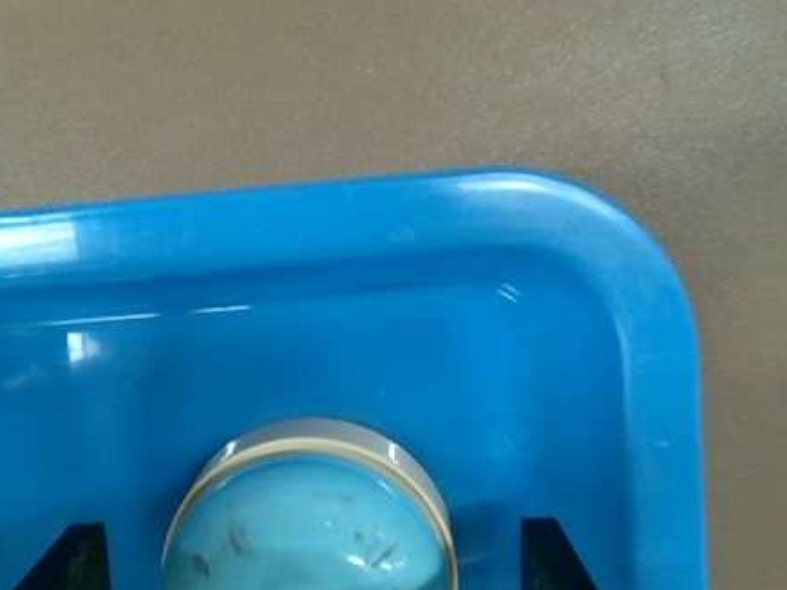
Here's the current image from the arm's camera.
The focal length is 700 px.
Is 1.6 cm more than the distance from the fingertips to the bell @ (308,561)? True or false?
False.
